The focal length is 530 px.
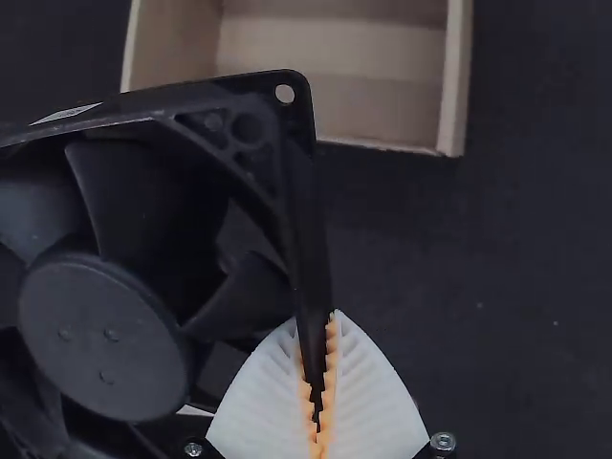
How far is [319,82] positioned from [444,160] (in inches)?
3.55

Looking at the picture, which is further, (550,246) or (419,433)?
(550,246)

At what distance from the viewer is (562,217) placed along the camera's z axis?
10.97 inches

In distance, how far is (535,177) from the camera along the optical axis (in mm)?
281

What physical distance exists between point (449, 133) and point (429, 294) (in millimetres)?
135

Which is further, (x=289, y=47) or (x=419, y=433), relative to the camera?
(x=289, y=47)

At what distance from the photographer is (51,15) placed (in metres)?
0.392

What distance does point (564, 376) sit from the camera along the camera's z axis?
0.955 ft

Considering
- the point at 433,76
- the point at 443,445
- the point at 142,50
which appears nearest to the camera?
the point at 443,445

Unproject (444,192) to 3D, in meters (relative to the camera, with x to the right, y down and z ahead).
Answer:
(0.077, -0.028, 0.302)

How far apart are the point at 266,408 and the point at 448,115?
0.145 meters

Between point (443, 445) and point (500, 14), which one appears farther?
point (500, 14)

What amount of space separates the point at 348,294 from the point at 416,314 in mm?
45

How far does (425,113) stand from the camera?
29.6 cm

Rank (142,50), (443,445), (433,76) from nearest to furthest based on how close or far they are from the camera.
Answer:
(443,445), (142,50), (433,76)

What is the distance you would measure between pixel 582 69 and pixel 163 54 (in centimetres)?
24.8

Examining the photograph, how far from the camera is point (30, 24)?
40.4 cm

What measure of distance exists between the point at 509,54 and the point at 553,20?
40mm

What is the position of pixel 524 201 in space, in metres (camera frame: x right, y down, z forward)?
(0.123, -0.023, 0.286)

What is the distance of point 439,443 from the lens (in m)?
0.100

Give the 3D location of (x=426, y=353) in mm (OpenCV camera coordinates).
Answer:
(71, 71, 322)

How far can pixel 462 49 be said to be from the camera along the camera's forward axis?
21.3 centimetres

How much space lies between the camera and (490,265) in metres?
0.299
